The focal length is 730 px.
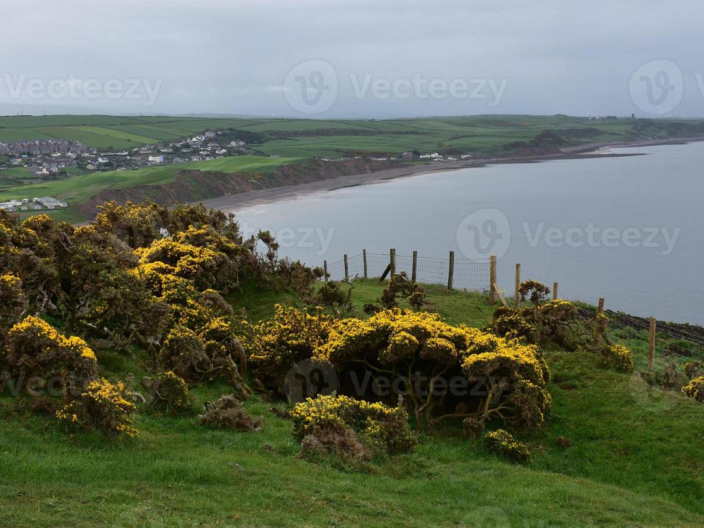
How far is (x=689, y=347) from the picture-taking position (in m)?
34.5

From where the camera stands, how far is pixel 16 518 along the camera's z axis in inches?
398

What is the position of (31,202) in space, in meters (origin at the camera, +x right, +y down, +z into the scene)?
(-34.59, -6.65, 80.56)

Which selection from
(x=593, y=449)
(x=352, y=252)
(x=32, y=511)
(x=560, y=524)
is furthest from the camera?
(x=352, y=252)

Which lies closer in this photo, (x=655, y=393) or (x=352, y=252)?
(x=655, y=393)

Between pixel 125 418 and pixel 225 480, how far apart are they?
9.39 feet

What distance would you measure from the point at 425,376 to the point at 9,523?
11.9 meters

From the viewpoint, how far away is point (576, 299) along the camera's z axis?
49018 millimetres

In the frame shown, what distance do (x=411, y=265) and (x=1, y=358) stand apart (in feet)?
143

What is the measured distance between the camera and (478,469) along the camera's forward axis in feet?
53.0

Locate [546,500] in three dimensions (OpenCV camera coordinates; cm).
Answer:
(379, 460, 1406)

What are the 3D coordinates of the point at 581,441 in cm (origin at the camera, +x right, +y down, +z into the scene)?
(577, 445, 1808)

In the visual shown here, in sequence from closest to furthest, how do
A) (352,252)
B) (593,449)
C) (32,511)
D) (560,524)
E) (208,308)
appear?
(32,511), (560,524), (593,449), (208,308), (352,252)

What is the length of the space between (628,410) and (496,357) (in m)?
3.86

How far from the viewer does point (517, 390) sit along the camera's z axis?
18426 millimetres

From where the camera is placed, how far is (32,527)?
388 inches

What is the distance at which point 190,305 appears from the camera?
2217cm

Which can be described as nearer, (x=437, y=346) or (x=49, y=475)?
(x=49, y=475)

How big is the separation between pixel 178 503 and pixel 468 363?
916 cm

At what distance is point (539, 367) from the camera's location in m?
19.7

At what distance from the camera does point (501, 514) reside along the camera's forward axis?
43.4 ft

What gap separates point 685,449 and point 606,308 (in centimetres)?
3187

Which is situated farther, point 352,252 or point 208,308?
point 352,252
